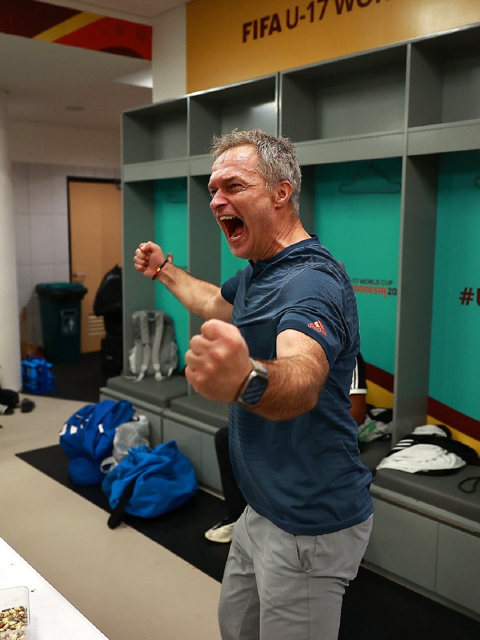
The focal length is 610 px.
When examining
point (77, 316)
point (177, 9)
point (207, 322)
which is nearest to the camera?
point (207, 322)

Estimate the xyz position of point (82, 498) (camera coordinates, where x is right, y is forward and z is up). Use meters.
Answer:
(-0.97, 3.76, -1.10)

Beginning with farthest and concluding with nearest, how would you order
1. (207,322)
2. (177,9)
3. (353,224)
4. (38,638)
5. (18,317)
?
(18,317) → (177,9) → (353,224) → (38,638) → (207,322)

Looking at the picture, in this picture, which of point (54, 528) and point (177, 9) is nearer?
point (54, 528)

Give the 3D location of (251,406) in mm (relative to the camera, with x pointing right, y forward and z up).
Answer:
(20, 1076, -153)

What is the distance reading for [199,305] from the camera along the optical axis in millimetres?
2133

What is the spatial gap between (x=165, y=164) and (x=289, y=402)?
3441 mm

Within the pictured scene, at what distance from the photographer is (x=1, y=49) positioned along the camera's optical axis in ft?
14.7

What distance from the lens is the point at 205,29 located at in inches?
165

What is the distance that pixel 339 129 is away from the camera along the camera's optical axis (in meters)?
3.52

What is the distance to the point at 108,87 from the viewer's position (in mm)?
5656

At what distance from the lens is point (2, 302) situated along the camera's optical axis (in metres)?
5.91

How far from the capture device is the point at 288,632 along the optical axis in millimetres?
1503

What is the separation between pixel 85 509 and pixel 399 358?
2.03 m

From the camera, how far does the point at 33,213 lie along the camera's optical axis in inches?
302

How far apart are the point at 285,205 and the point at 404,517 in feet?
5.67

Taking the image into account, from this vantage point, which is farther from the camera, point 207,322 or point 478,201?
point 478,201

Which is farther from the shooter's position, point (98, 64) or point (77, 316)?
point (77, 316)

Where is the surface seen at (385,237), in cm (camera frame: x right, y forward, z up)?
(81, 340, 46)

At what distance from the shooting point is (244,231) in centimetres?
160

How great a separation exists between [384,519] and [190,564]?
0.98 metres

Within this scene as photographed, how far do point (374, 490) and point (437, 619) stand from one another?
576 mm

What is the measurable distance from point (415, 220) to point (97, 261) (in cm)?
610
